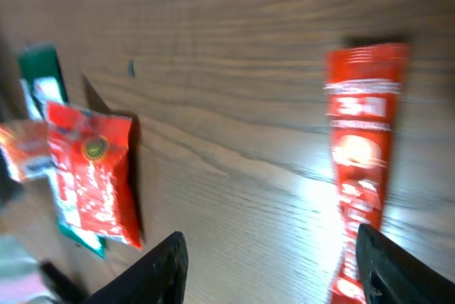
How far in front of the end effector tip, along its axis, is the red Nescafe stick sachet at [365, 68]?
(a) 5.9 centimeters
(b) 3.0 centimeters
(a)
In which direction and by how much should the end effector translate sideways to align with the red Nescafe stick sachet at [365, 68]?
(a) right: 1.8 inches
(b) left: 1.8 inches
(a)
